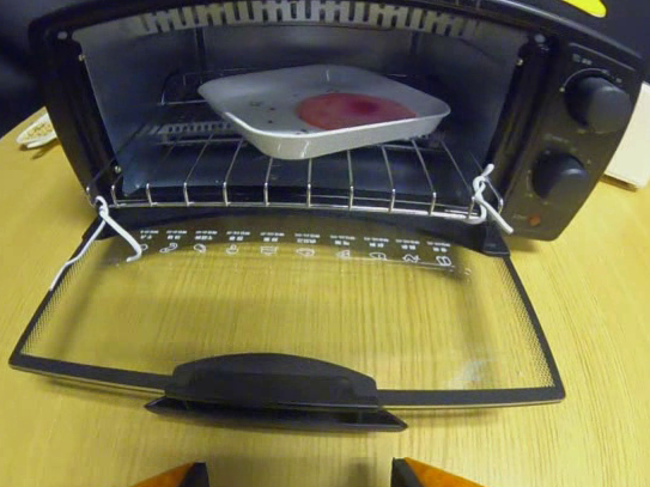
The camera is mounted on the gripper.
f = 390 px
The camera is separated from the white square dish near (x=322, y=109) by 0.253 m.
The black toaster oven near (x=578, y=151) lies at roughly 0.204 m from the camera.
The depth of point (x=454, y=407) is 0.145 m.
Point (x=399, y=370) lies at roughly 0.194 m from the camera.
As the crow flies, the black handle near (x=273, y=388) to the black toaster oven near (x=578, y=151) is 0.236 m.
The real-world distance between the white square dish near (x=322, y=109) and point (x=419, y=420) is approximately 0.225 m.
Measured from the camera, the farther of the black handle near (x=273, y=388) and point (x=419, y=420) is point (x=419, y=420).
